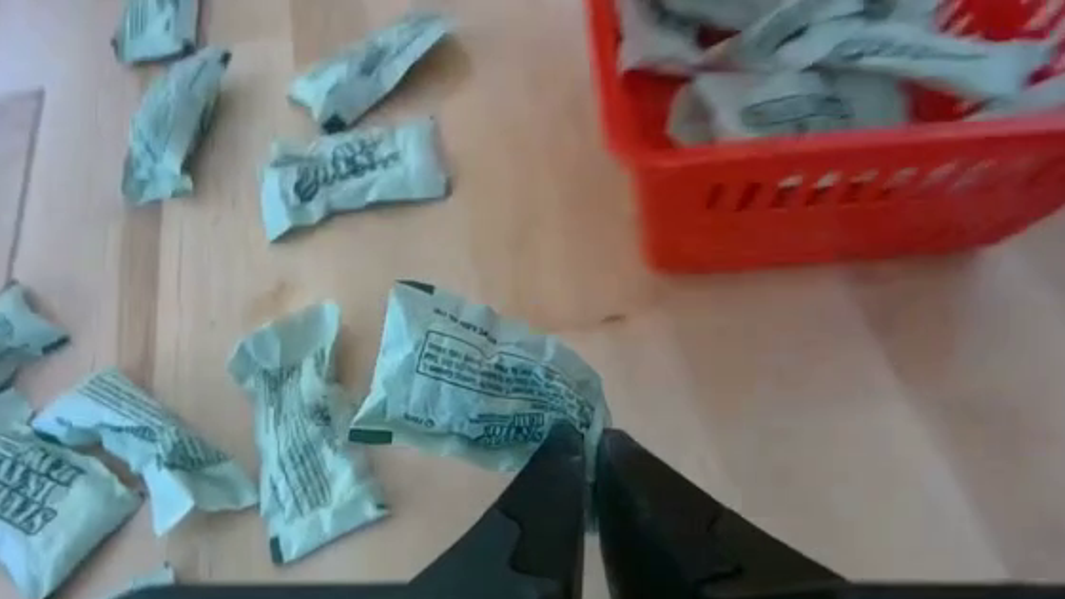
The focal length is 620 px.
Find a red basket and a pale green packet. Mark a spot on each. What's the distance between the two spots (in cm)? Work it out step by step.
Red basket: at (923, 189), depth ~ 11.8 cm
Pale green packet: at (324, 495), depth ~ 13.6 cm
Offset in the image plane ~ 13.7 cm
Depth offset = 13.6 - 11.8 = 1.8 cm
Total distance = sqrt(offset in the image plane**2 + depth offset**2) = sqrt(13.7**2 + 1.8**2) = 13.8 cm
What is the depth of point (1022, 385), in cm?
13.9
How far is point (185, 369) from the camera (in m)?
0.158
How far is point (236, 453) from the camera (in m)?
0.146
